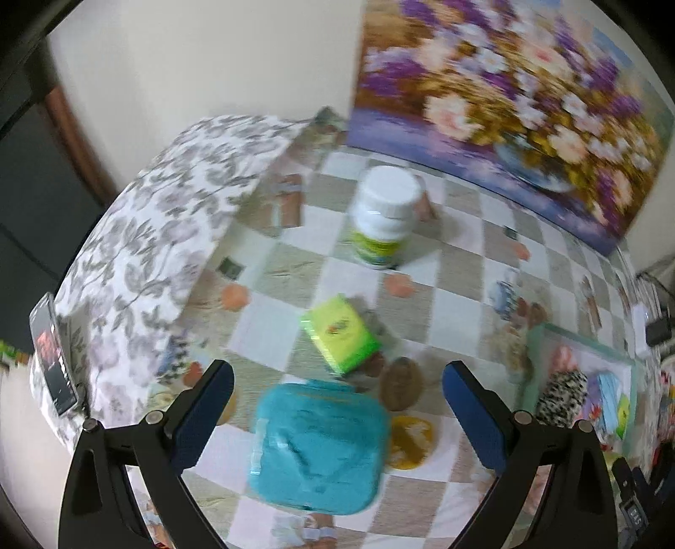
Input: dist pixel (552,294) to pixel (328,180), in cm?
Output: About 36.6 cm.
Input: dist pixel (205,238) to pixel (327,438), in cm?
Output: About 28.1 cm.
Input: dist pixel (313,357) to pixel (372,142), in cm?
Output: About 34.1 cm.
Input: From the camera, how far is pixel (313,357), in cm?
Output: About 24.2 cm.
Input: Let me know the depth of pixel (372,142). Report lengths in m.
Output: About 0.372 m.
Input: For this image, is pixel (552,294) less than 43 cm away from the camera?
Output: Yes.
